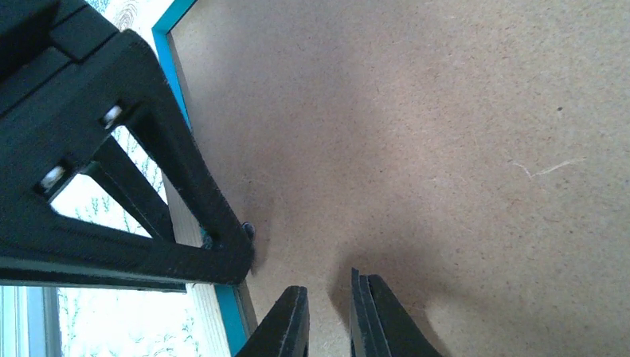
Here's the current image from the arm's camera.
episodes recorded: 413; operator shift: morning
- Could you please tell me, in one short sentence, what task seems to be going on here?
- The gripper seems to be handling or positioned to work on a flat brown board with a blue edge.
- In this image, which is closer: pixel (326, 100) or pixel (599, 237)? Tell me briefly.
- Closer: pixel (599, 237)
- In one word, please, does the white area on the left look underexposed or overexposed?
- Overexposed.
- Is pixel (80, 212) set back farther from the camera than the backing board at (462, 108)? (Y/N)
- Y
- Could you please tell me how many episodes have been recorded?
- 413 episodes.
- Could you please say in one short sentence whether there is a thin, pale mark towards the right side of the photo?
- Yes, there is a thin, pale mark towards the right side.
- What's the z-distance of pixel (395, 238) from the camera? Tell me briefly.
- 10.2 cm, roughly.
